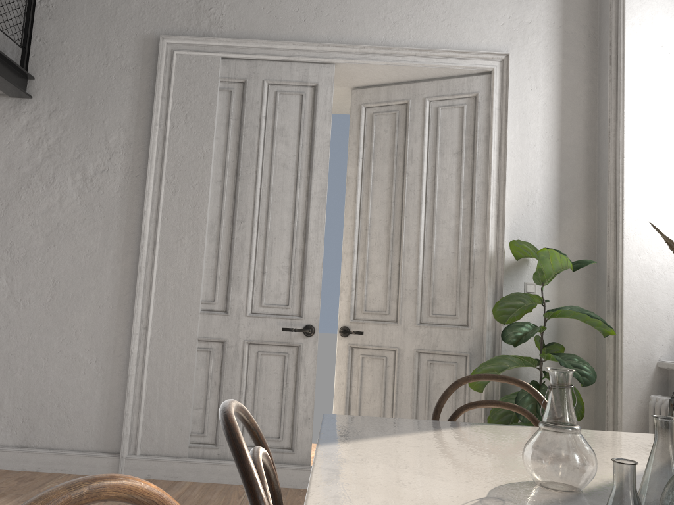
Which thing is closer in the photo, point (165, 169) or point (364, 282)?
point (165, 169)

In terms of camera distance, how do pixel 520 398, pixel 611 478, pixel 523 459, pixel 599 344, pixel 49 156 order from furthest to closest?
pixel 49 156, pixel 599 344, pixel 520 398, pixel 611 478, pixel 523 459

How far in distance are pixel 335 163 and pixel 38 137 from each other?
40.3m

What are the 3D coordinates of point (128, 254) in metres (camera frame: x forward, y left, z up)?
(3.87, 1.38, 0.02)

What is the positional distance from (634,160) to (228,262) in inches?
103

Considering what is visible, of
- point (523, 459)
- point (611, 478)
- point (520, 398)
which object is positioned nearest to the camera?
point (523, 459)

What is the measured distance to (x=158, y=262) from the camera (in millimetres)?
3859

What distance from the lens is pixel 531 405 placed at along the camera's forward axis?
3210 mm

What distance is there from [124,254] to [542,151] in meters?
2.87

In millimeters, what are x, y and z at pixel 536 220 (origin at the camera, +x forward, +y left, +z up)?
(3864, -1318, 245)

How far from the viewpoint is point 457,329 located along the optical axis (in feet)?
12.7

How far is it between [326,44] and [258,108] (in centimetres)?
64

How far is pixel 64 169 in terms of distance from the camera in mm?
3932

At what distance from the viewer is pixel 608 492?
3.53 ft

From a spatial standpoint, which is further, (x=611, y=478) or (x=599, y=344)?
(x=599, y=344)

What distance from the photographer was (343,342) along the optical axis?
13.7ft

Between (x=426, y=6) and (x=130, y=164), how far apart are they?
2.29 metres

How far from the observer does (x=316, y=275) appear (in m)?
3.86

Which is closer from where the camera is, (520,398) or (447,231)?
(520,398)

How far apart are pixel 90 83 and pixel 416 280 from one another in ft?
8.58

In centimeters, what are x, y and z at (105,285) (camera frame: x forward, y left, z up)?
(385, 152, -19)

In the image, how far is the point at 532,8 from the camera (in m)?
4.02

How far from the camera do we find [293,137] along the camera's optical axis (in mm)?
3983
